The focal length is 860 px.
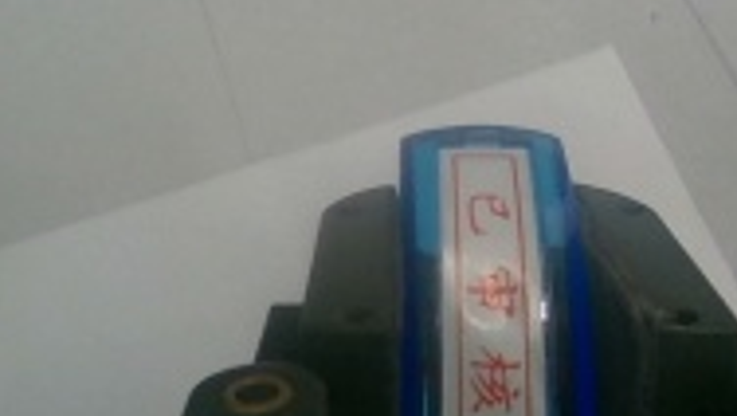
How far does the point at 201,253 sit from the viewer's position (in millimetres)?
154

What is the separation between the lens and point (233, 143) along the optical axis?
0.533 ft

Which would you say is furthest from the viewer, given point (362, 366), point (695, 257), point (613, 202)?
point (695, 257)

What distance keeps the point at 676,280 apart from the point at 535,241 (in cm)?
1.6

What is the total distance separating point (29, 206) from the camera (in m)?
0.161

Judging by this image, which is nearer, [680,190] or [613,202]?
[613,202]

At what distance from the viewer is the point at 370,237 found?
94 mm

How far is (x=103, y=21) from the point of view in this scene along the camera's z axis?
0.177 meters

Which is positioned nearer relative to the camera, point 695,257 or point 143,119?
point 695,257

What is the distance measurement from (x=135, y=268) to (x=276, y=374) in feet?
0.285

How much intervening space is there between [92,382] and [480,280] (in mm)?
84

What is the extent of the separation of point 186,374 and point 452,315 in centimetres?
7.1

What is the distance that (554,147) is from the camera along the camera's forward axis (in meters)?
0.098

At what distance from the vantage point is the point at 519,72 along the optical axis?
0.164m

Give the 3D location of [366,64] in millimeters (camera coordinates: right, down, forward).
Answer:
(0, -28, 167)

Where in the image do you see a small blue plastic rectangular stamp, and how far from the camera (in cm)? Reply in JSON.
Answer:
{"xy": [491, 339], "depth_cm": 8.7}

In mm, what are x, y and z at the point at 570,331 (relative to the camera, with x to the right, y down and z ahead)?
(21, 13, 88)

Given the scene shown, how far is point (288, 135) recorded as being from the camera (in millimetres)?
162
